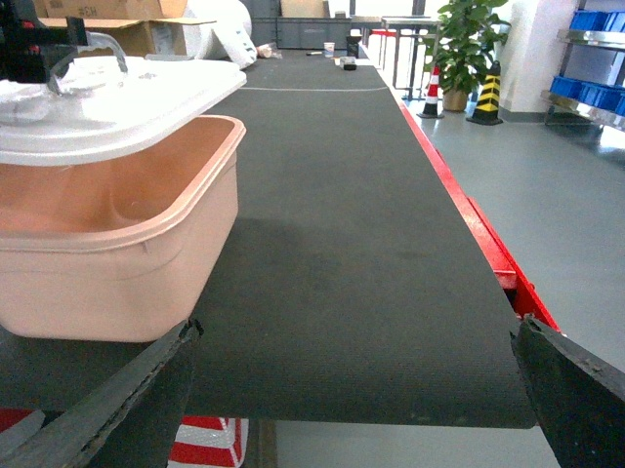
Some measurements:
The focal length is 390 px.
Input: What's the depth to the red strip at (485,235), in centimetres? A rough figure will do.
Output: I'd estimate 59 centimeters.
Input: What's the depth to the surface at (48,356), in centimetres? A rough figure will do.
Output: I'd estimate 38 centimeters.
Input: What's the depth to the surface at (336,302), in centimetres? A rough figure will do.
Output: I'd estimate 45 centimeters.
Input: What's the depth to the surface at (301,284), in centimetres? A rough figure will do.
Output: I'd estimate 47 centimeters.
